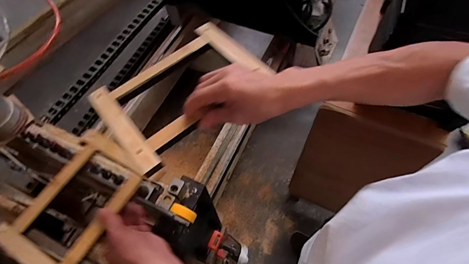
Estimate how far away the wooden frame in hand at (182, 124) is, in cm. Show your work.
Edge pixels: (115, 140), (234, 40)
Real size ≈ 24.0 cm
Size in pixels = √((234 - 115)² + (140 - 40)²) = 155 px
Focal length ≈ 290 px
Depth = focal length · real size / size in pixels = 290 · 24.0 / 155 = 44.9 cm
